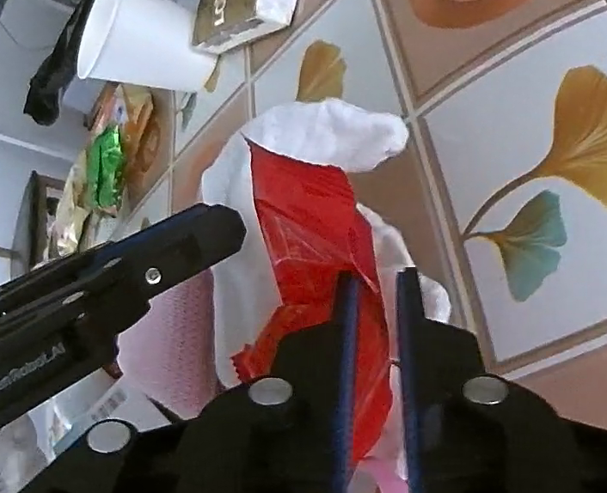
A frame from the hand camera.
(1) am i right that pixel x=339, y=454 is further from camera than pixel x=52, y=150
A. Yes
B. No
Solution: B
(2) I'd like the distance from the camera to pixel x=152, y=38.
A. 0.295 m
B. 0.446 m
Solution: A
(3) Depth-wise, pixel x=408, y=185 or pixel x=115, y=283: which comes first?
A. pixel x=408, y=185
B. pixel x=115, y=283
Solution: B
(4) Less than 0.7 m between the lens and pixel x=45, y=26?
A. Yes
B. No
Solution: B
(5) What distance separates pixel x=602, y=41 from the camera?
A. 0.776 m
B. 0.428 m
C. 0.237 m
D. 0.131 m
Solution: D
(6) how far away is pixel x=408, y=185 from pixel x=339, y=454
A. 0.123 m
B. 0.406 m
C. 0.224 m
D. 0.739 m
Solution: A
